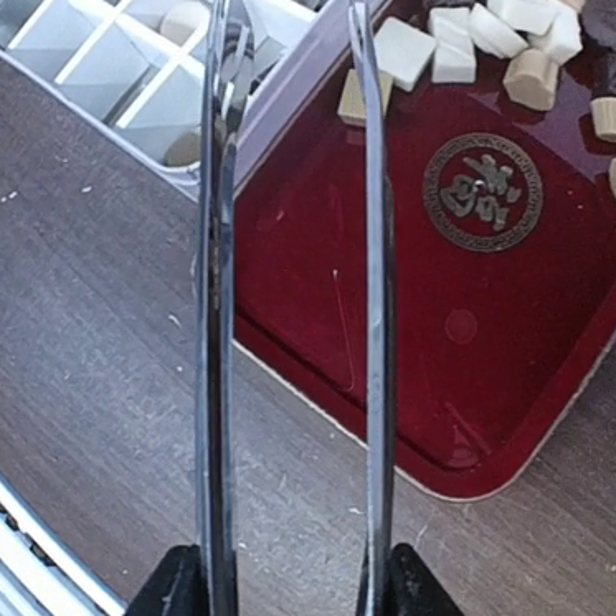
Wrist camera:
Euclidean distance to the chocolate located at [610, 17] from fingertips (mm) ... 258
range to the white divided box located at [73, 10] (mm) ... 256
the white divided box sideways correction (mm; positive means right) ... -110
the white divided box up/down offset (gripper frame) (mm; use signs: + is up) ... +107
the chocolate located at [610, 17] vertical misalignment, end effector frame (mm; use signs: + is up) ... +110
